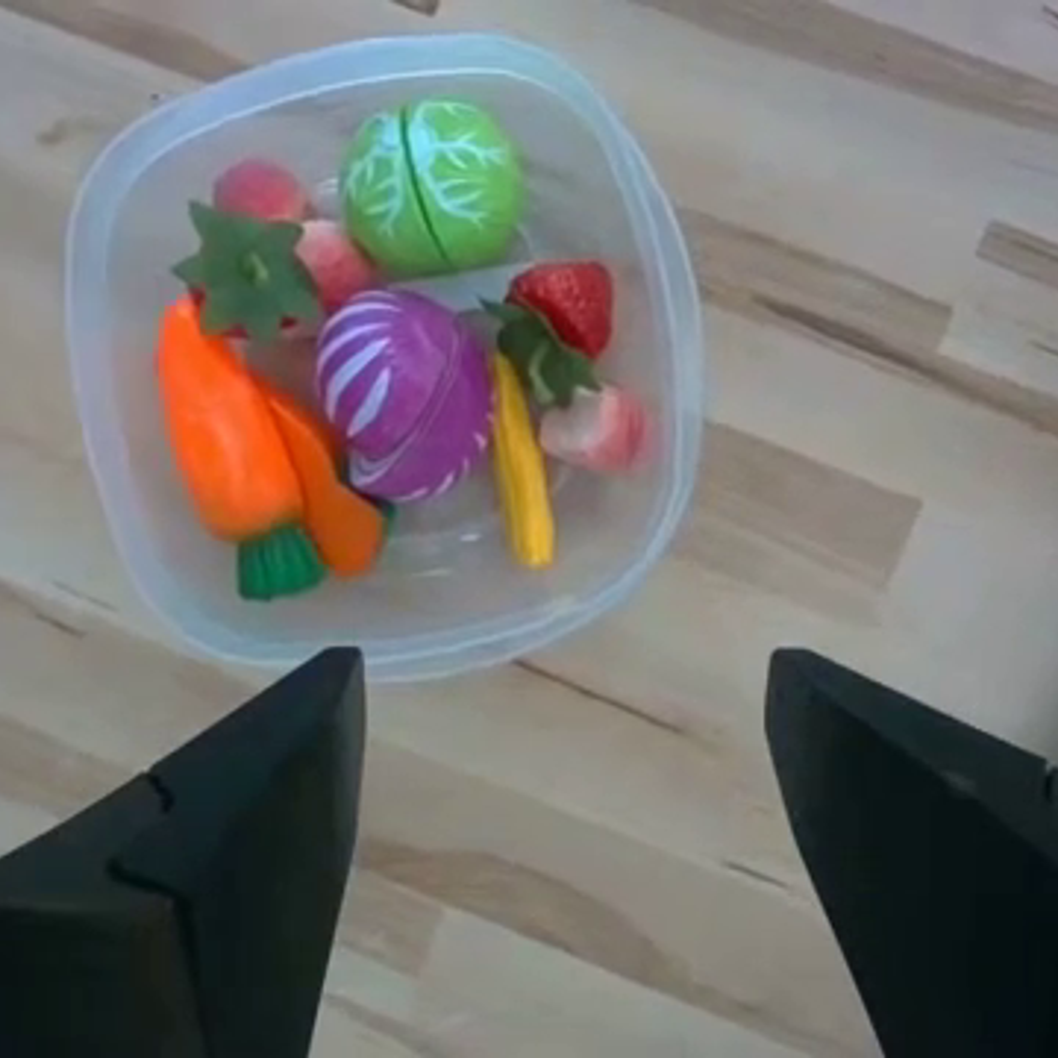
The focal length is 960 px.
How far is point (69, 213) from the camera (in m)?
0.314
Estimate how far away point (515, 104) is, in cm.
29.8
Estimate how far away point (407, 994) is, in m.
0.320
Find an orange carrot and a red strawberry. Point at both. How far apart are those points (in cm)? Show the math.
Orange carrot: pixel (345, 524), depth: about 27.7 cm
Red strawberry: pixel (568, 292), depth: about 26.8 cm
Offset across the image: about 9.1 cm
Depth offset = 27.7 - 26.8 = 0.9 cm
Distance = sqrt(offset across the image^2 + depth offset^2) = sqrt(9.1^2 + 0.9^2) = 9.1 cm
